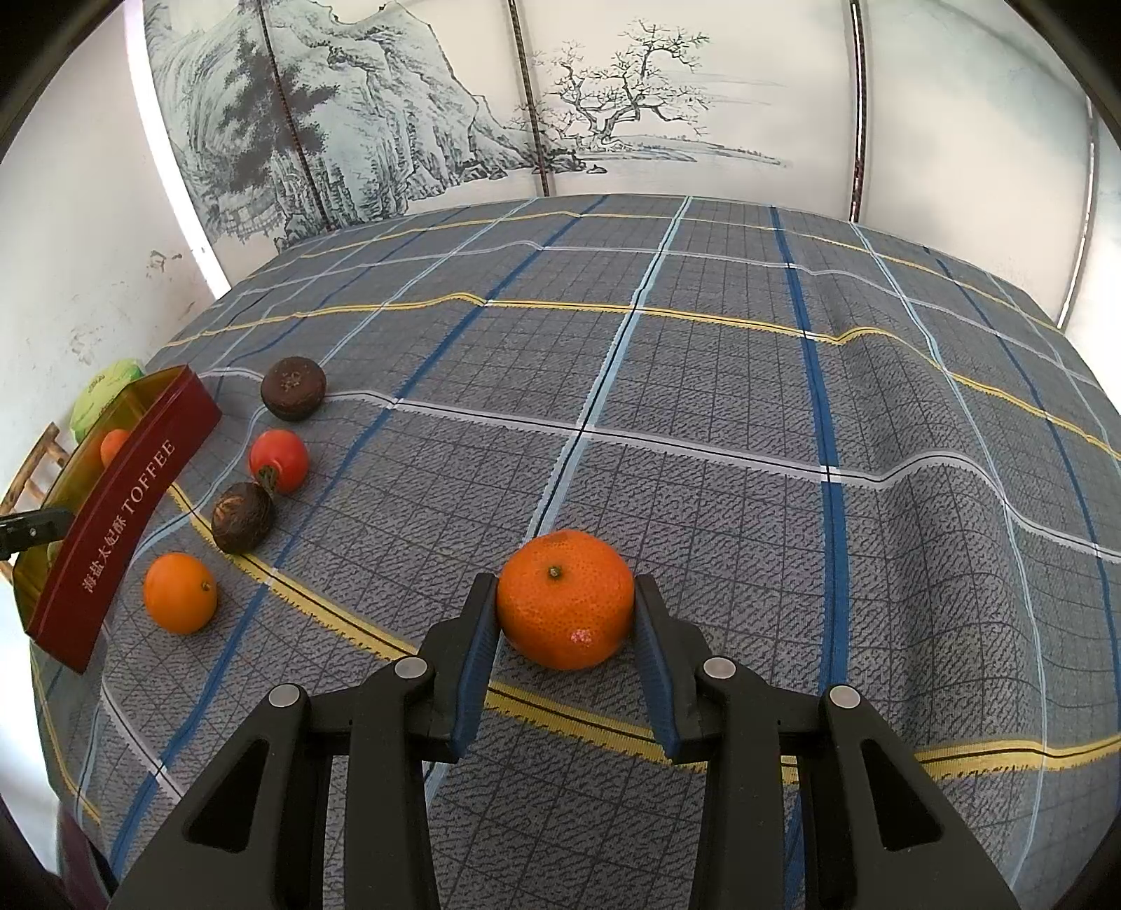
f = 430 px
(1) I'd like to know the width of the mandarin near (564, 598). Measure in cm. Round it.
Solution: 4 cm
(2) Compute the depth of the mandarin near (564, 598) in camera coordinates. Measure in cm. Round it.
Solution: 10 cm
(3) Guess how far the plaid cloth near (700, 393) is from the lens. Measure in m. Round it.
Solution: 0.19 m
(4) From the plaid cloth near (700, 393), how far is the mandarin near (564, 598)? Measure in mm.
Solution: 127 mm
